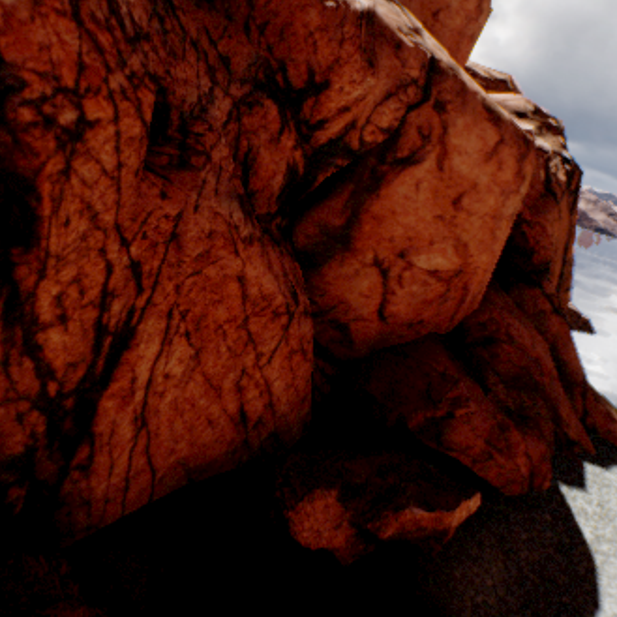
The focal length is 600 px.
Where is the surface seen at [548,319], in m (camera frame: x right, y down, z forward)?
(12.03, 0.44, 31.75)

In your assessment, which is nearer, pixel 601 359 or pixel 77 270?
pixel 77 270

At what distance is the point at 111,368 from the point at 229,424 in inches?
171

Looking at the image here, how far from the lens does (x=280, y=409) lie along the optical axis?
55.0ft

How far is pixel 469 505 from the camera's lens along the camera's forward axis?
15730mm

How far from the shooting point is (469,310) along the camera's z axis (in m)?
25.5

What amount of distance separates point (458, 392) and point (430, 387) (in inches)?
36.7

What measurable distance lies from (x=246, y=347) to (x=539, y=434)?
1286cm

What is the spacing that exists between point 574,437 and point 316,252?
46.3ft

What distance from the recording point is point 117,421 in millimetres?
12353

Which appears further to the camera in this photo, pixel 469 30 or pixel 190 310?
pixel 469 30

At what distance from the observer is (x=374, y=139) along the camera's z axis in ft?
61.4

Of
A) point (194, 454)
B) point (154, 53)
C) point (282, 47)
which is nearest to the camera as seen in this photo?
point (154, 53)

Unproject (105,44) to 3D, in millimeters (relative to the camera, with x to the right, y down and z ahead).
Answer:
(-3184, -4152, 8874)

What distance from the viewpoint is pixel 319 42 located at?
15992mm

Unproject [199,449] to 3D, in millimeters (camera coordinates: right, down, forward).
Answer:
(-2719, 3403, 14848)

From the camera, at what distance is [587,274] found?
82.2 metres

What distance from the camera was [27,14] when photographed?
719cm

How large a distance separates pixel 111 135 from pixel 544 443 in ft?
63.1

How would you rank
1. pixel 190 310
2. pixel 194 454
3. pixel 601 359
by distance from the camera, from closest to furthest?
pixel 190 310 → pixel 194 454 → pixel 601 359

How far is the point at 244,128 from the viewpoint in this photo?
15173 millimetres

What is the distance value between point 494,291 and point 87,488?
20589 mm

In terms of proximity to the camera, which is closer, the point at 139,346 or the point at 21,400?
the point at 21,400
